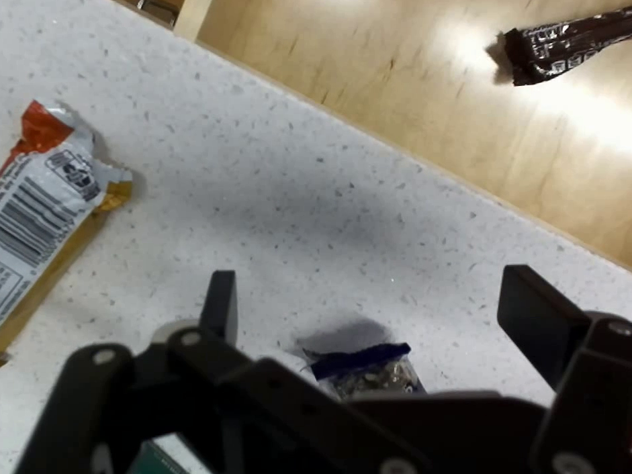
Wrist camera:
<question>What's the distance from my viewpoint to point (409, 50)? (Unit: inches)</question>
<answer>It's about 12.9 in away.</answer>
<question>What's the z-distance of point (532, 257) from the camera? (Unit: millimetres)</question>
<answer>Looks like 210 mm.</answer>
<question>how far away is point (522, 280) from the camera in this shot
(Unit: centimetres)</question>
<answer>I'd estimate 14.9 cm.</answer>
